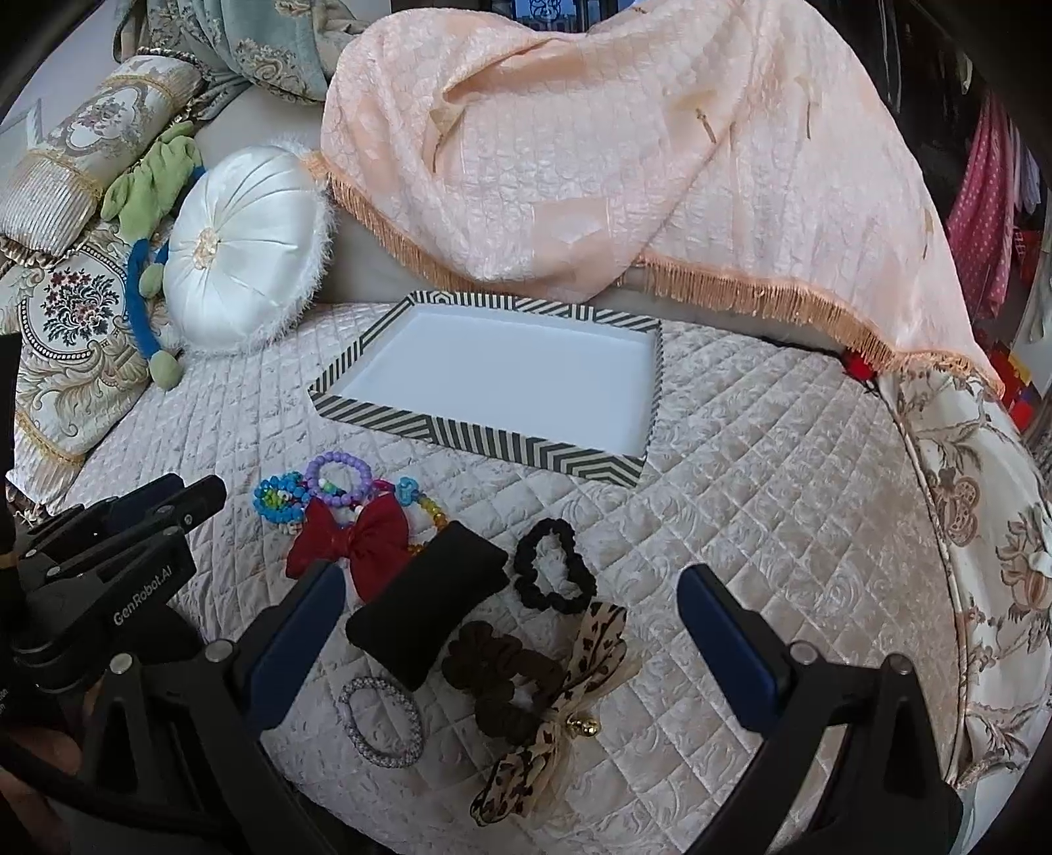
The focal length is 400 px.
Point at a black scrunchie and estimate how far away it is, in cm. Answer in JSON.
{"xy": [578, 574], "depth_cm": 25.4}
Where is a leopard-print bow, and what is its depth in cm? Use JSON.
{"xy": [531, 773], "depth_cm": 15.4}
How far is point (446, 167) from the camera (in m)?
0.468
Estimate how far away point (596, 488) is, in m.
0.318
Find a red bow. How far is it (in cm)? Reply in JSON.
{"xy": [374, 544], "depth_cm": 26.9}
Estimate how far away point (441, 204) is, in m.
0.440
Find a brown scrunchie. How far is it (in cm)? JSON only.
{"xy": [480, 666], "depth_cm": 20.6}
